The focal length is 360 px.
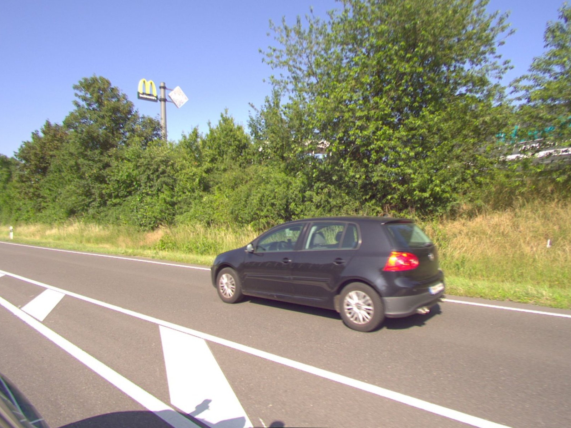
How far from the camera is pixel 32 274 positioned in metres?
10.1

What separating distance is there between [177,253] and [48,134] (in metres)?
29.5

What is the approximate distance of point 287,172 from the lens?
14.9 metres

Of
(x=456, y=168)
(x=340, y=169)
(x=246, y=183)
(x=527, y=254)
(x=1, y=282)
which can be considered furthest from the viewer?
(x=246, y=183)

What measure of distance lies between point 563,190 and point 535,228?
137 centimetres

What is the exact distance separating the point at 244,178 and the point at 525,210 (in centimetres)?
1258

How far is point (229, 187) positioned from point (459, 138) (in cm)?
1124

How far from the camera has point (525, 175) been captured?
33.5 ft

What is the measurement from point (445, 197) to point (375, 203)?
7.78 ft

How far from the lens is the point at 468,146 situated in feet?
36.6

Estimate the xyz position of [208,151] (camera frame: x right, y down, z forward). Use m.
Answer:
(-4.26, -3.33, 19.68)

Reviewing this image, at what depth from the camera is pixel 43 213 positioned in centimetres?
3669

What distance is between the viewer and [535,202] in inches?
413

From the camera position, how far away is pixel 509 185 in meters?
10.1

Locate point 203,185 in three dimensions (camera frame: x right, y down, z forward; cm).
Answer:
(-443, -152, 1933)

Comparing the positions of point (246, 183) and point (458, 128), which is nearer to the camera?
point (458, 128)

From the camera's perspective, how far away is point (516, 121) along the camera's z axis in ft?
36.1

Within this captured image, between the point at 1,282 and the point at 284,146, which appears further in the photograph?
the point at 284,146

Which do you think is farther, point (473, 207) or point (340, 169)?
point (340, 169)

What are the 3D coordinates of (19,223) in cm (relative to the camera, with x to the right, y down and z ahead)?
(-3064, 103, 4142)

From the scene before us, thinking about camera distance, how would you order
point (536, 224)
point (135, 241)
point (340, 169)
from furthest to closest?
point (135, 241)
point (340, 169)
point (536, 224)

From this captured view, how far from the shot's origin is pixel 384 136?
11613mm

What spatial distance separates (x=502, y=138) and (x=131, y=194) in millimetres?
21115
